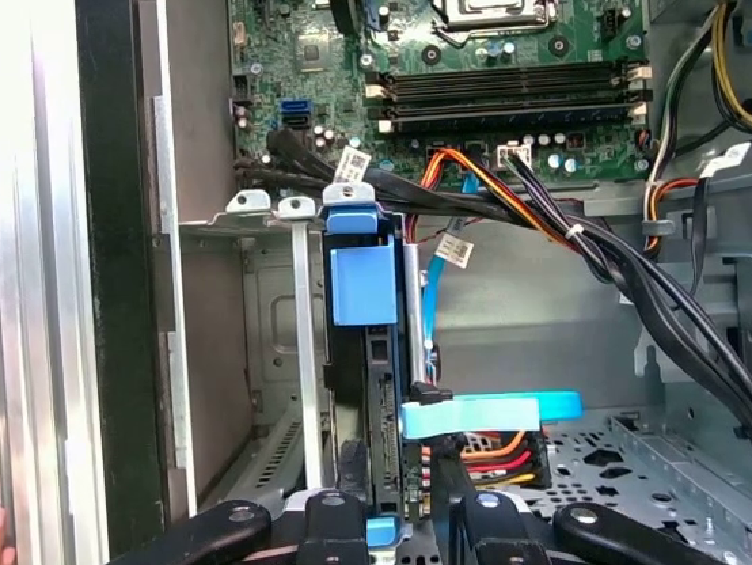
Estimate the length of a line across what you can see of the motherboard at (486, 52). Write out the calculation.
True span ≈ 24.6 cm
Edge pixels: (231, 52), (645, 52)
Apparent span = 645 - 231 = 414 px
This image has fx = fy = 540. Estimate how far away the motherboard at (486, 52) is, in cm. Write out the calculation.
Depth = focal length * true span / apparent span = 540 * 24.6 / 414 = 32.1 cm
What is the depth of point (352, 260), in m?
0.18
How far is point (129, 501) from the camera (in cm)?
16.8
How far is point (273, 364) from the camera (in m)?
0.34
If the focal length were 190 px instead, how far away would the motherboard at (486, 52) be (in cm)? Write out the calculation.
Depth = focal length * true span / apparent span = 190 * 24.6 / 414 = 11.3 cm
